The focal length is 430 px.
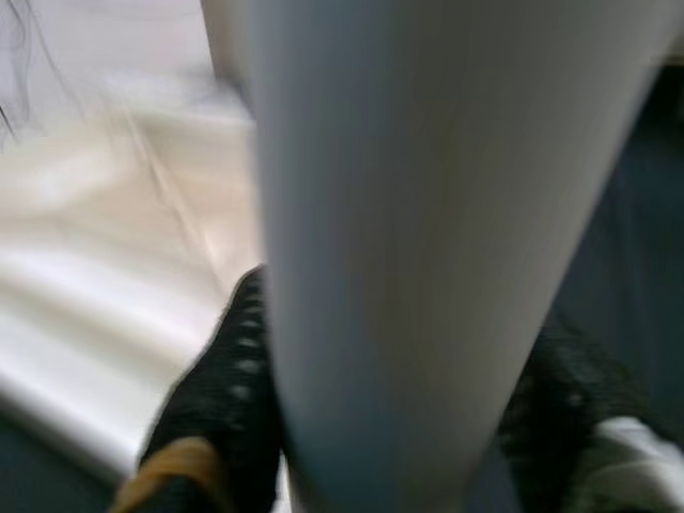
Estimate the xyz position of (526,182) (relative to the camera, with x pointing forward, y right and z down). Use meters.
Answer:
(0.049, 0.021, -0.008)

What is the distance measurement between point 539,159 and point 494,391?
0.031 m

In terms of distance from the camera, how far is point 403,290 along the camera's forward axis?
55mm

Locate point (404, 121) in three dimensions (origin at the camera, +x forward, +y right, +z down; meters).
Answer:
(0.045, 0.007, -0.014)

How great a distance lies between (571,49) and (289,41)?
1.12 inches

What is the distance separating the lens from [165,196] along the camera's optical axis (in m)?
0.378

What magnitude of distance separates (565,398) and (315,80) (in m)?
0.052

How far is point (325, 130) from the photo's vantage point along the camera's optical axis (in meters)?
0.048

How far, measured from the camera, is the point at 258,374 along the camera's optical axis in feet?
0.197

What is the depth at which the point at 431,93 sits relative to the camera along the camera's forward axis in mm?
44

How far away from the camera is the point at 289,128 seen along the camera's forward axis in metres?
0.051

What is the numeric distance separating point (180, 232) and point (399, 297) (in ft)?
1.017

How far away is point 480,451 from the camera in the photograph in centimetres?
6.5

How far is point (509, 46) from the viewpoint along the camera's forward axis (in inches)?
1.64

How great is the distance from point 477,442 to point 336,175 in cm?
4.3

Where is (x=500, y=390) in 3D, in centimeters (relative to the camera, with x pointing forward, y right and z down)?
(5.9, 2.2, 1.9)

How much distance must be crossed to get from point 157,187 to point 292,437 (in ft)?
1.213

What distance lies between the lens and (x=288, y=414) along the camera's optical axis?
0.200 feet

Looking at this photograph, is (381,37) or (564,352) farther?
(564,352)
